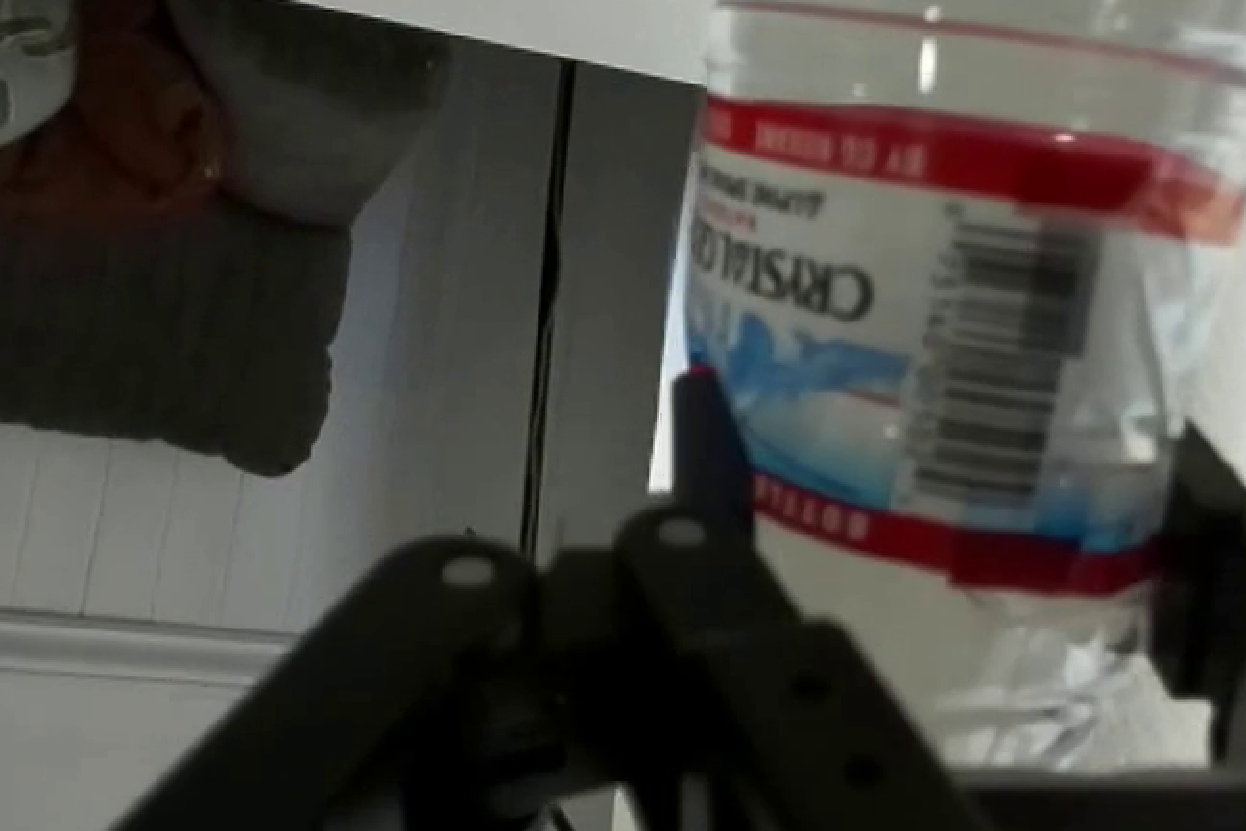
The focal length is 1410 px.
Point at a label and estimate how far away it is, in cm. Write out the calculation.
Position in the image: (955, 267)
Opposite edges: (687, 308), (1182, 385)
Apparent span = √((1182 − 687)² + (385 − 308)²) = 501 px
Physical span ≈ 4.8 cm
Distance from the camera = focal length × physical span ÷ apparent span = 1410 × 4.8 ÷ 501 = 13.5 cm
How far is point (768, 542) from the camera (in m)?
0.138
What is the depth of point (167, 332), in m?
1.493
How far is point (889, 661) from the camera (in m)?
0.137
